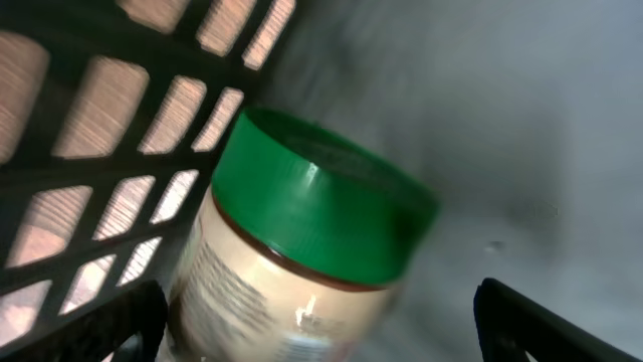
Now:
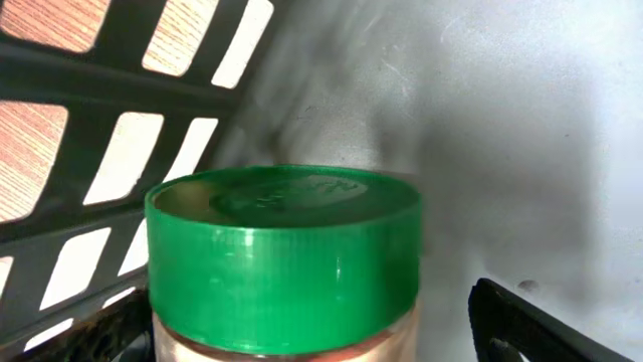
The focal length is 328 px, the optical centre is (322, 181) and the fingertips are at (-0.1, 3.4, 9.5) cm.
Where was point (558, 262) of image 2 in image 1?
[523, 227]
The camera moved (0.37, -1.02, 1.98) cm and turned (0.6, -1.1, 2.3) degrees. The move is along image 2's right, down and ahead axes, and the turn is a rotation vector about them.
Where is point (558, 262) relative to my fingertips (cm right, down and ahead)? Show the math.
Same point in image 1: (523, 227)
Lens distortion: small
Without the rotation = (523, 227) rotated by (-0.6, 1.1, -2.3) degrees = (534, 223)
Disparity in y = 223 - 262 = -39 px
Pixels from centre = 223 - 181 = 42 px
Depth = (focal length * move down - pixels from centre * move ahead) / disparity = (328 * (-1.02) - 42 * 1.98) / (-39) = (-334.56 - 83.16) / (-39) = -417.72 / (-39) = 10.7 cm
Right of the camera = (x - centre x) * depth / focal length = (558 - 322) * 10.7 / 328 = 7.7 cm
Down from the camera = (y - centre y) * depth / focal length = (262 - 181) * 10.7 / 328 = 2.6 cm
From the fingertips = (right, down, depth) - fingertips = (7.7, 2.6, 10.7) - (-0.1, 3.4, 9.5) = (7.8, -0.8, 1.2) cm
If I closed now, would that point be between the fingertips? no
